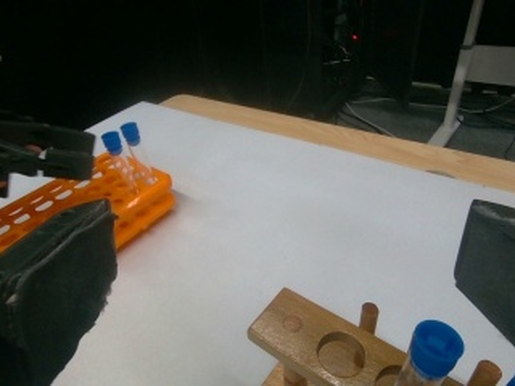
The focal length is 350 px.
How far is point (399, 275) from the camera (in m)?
0.300
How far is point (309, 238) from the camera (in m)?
0.347
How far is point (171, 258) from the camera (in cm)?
35.0
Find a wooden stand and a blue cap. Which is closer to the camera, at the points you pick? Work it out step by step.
Wooden stand: pixel (329, 351), depth ≈ 17.5 cm
Blue cap: pixel (438, 348), depth ≈ 12.5 cm
Compare the depths: 12.5 < 17.5
Closer: blue cap
